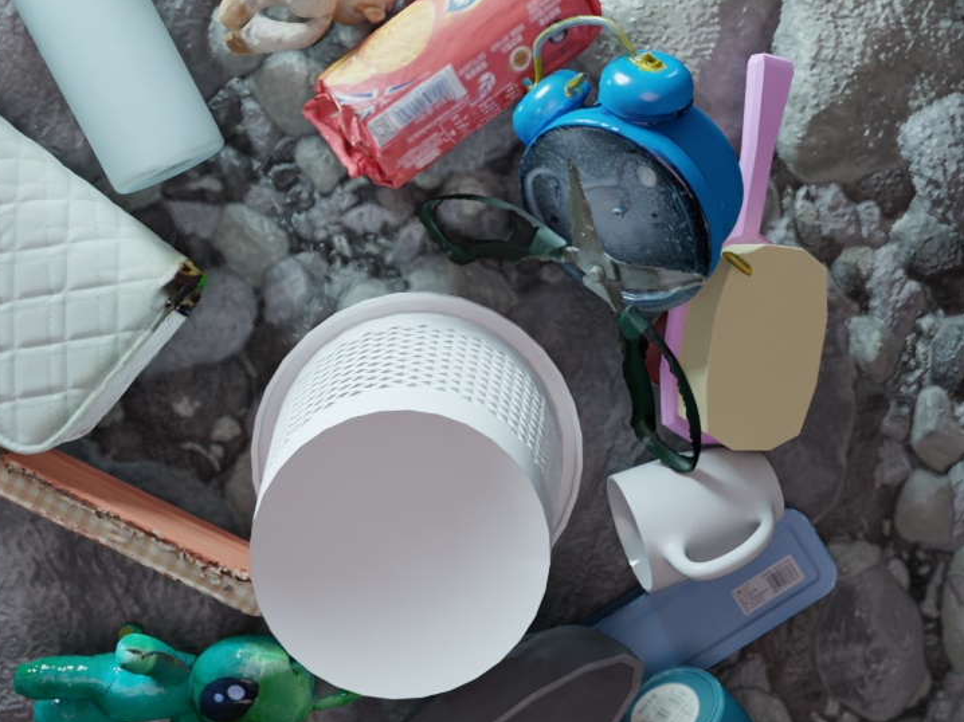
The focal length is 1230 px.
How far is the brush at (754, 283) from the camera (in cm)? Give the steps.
Opposite edges: (786, 59), (709, 444)
True size across the view ≈ 22.5 cm
Size in the image = √((786 − 709)² + (444 − 59)²) = 393 px
Distance from the camera = focal length × true size / size in the image = 1230 × 22.5 / 393 = 70.4 cm
